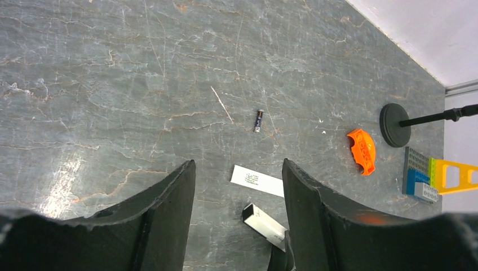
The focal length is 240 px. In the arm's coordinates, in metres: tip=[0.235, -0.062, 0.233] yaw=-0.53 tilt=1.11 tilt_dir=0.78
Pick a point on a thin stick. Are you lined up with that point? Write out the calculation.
Thin stick: pixel (222, 105)
Spot straight below the gripper: (166, 172)
Offset right in the image: about 0.083 m
Offset up in the image: about 0.111 m
Image right, in the arm's axes = (cos(yaw), sin(yaw)) = (cos(-0.53), sin(-0.53)) = (0.863, -0.506)
Image up, in the arm's axes = (-sin(yaw), cos(yaw)) = (0.506, 0.863)
Move = offset right * image right + offset up * image up = 0.083 * (0.863, -0.506) + 0.111 * (0.506, 0.863) = (0.128, 0.054) m
New position = tip + move = (0.235, -0.062) + (0.128, 0.054) = (0.363, -0.008) m
Distance to move = sqrt(0.128^2 + 0.054^2) = 0.139 m
Lined up (within 0.02 m)? 0.139 >= 0.02, so no
